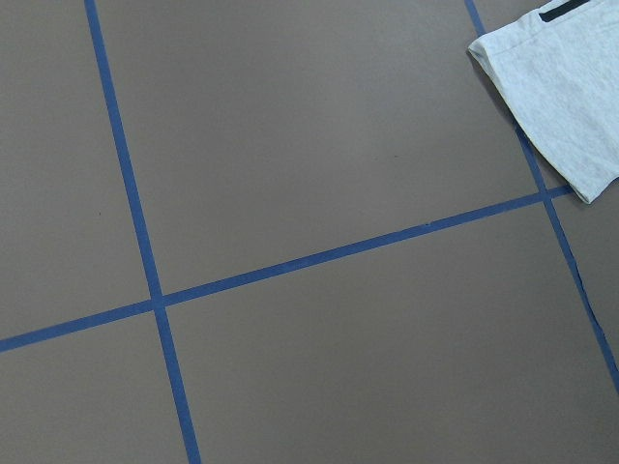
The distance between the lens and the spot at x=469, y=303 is 17.3 inches.
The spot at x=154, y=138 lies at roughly 17.0 inches from the camera.
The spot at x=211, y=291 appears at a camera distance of 16.2 inches.
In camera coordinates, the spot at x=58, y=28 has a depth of 17.4 inches.
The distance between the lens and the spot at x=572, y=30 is 20.2 inches.
